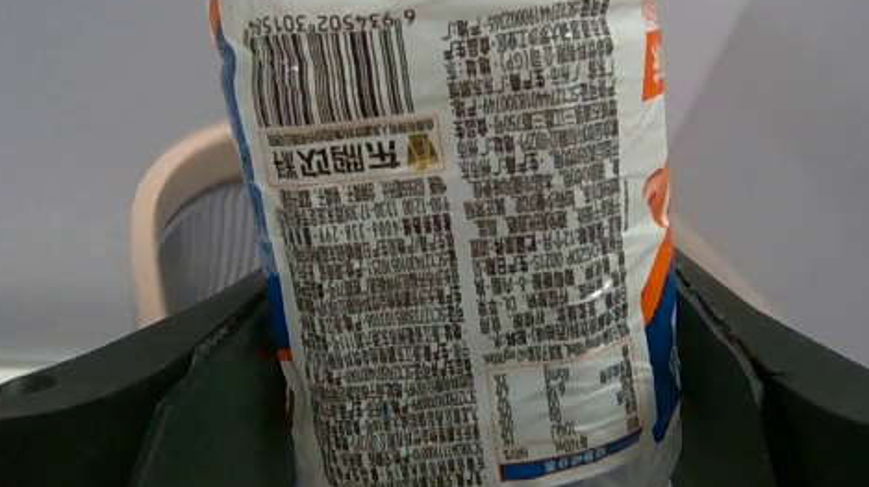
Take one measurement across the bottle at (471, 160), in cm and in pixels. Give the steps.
Actual span: about 5.4 cm
Edges: (247, 175), (663, 149)
Span in pixels = sqrt((663 - 247)^2 + (175 - 149)^2) = 417 px
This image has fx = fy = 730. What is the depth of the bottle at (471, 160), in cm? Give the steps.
Distance from the camera = focal length * actual span / span in pixels = 730 * 5.4 / 417 = 9.5 cm
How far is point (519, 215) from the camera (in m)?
0.09
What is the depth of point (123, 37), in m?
0.46
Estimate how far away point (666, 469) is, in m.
0.10
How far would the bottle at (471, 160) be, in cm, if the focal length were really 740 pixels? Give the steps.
Distance from the camera = focal length * actual span / span in pixels = 740 * 5.4 / 417 = 9.6 cm
